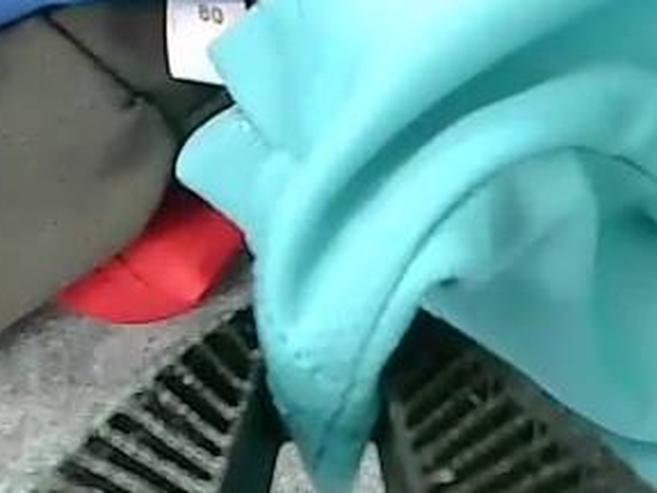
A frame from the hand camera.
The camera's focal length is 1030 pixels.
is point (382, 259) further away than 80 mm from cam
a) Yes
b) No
a) Yes

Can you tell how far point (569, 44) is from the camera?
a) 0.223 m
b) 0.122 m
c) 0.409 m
b) 0.122 m

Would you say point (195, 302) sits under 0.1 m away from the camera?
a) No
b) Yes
a) No

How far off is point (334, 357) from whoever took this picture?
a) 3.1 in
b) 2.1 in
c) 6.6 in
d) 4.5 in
d) 4.5 in

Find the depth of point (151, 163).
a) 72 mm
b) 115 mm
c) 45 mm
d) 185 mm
d) 185 mm

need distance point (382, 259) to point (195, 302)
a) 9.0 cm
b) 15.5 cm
a) 9.0 cm

